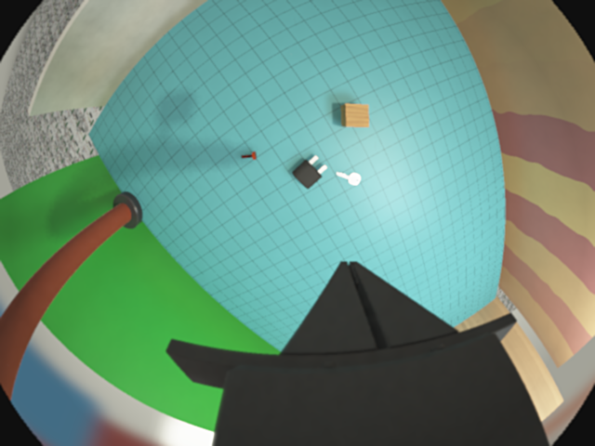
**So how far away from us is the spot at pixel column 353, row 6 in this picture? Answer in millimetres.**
About 217 mm.

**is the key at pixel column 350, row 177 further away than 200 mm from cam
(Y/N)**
Y.

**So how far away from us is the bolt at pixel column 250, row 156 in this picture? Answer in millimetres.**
About 338 mm.

